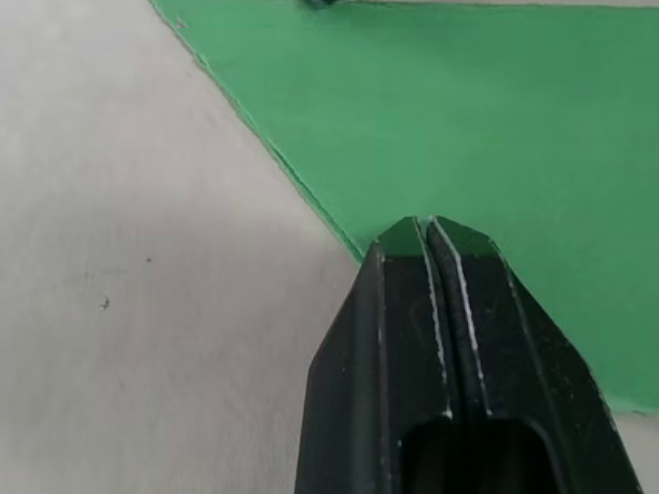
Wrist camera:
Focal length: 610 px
real distance the point at (335, 222) to the green paper located at (579, 155): 4.7 cm
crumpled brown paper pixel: Not in this picture
